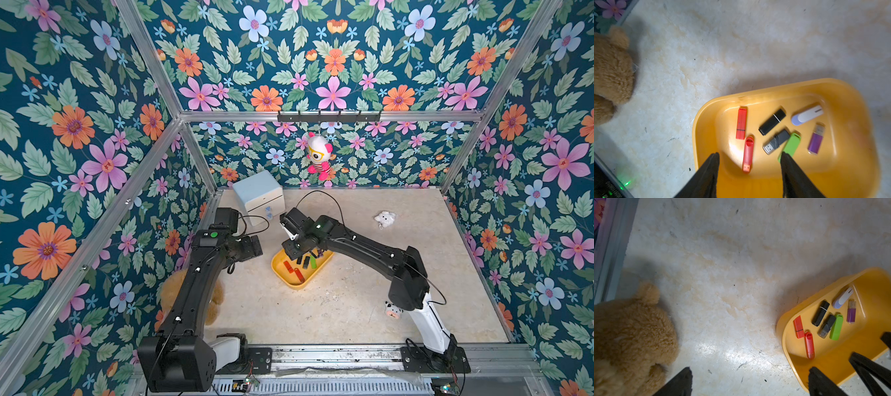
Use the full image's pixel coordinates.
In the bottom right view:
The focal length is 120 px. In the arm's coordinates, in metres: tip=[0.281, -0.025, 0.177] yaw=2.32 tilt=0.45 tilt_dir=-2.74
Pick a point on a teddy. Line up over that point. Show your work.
Teddy: at (623, 330)
Where the gripper would land: (740, 326)
Offset right in the image ≈ -0.152 m
Offset up in the image ≈ 0.019 m (as if seen from straight overhead; perspective puts the point's pixel below the landing spot)
Image right, in the arm's axes = (cos(yaw), sin(yaw)) = (cos(2.32), sin(2.32)) = (-0.681, 0.732)
Image up, in the arm's axes = (-sin(yaw), cos(yaw)) = (-0.732, -0.681)
Move = offset right × image right + offset up × image up = -0.152 × (-0.681, 0.732) + 0.019 × (-0.732, -0.681) = (0.090, -0.124) m
Target = tip + move = (0.281, -0.025) + (0.090, -0.124) = (0.371, -0.149) m
Length of the move = √(0.090² + (-0.124)²) = 0.153 m
Already lined up (within 0.02 m)? 0.153 ≥ 0.02, so no
